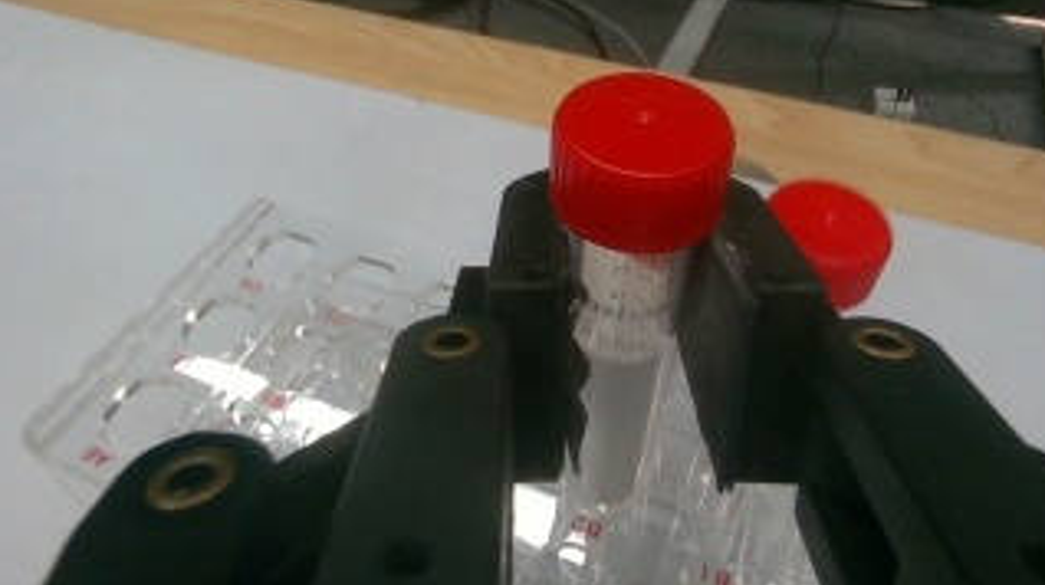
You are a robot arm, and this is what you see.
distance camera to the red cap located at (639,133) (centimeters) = 6.8
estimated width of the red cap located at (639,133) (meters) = 0.017
